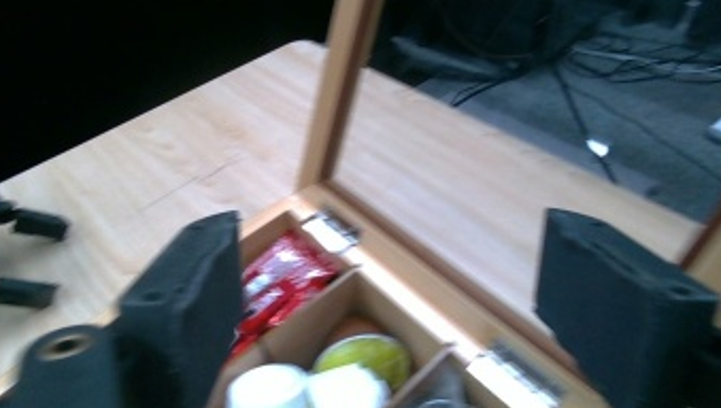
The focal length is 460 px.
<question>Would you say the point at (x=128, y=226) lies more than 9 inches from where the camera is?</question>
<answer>yes</answer>
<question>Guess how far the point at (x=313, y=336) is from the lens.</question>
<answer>10.6 inches</answer>
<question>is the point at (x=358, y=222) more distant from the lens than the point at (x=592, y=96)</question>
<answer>no</answer>
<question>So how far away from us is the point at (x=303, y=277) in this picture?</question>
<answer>11.2 inches</answer>
